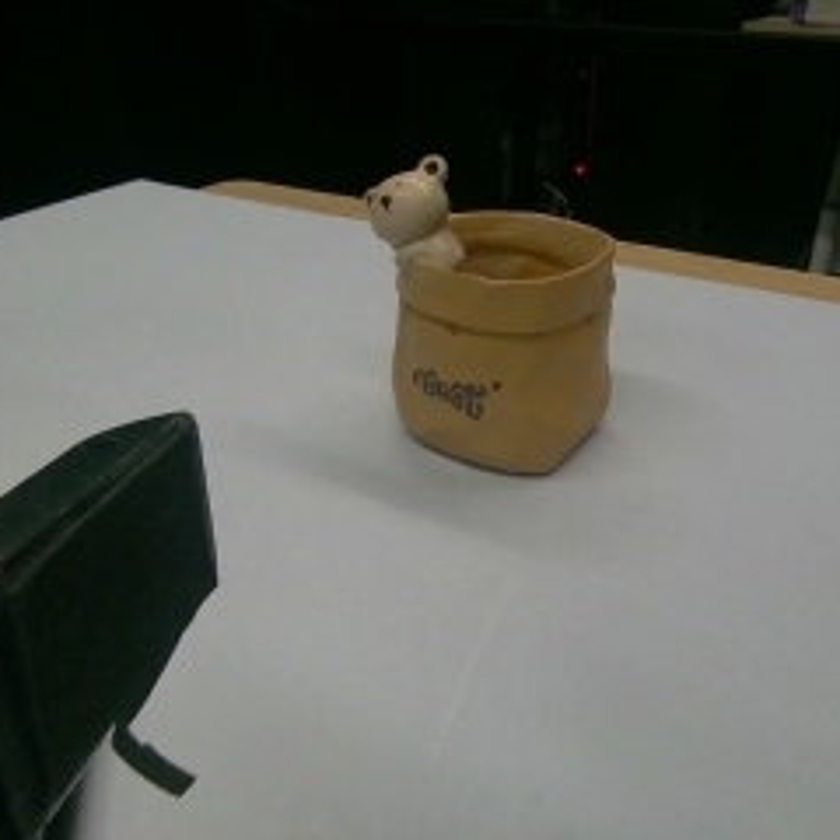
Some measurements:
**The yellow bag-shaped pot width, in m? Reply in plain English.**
It's about 0.075 m across.

